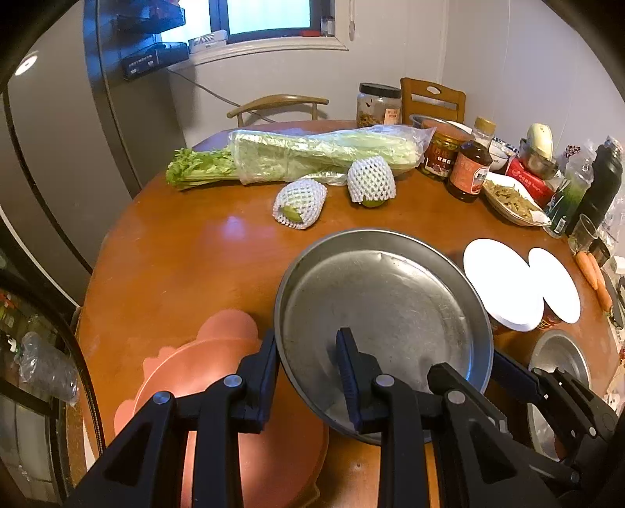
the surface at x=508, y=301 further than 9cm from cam Yes.
